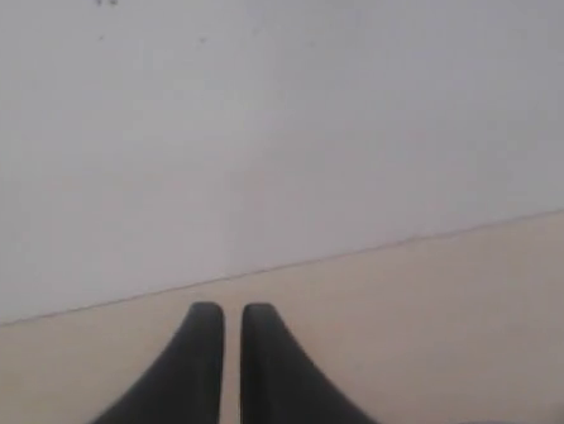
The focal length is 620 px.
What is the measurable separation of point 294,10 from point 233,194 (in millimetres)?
182

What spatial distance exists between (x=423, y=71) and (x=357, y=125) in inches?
2.82

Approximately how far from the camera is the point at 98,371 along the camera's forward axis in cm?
57.7

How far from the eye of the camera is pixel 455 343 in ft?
2.004

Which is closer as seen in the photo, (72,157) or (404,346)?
(72,157)

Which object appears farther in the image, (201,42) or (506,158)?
(506,158)

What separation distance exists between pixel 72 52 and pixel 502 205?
48.7 centimetres

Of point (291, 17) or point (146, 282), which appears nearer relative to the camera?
point (291, 17)

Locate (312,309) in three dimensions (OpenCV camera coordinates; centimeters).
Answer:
(3.1, 9.9, 63.7)

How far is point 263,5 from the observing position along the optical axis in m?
0.462

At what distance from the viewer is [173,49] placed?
0.464 meters

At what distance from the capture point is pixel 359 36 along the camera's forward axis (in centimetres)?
50.3

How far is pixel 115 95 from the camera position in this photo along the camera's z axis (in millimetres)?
475

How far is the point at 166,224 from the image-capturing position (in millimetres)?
583

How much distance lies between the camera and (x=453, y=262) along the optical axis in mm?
691

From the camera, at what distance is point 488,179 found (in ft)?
2.201

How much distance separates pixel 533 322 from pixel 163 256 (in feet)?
1.205

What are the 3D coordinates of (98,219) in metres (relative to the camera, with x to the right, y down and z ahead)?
(-0.167, 0.007, 0.556)

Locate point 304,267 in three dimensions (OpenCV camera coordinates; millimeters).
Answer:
(24, 60, 679)

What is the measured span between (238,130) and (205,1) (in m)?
0.120

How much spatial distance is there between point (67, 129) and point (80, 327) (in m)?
0.225
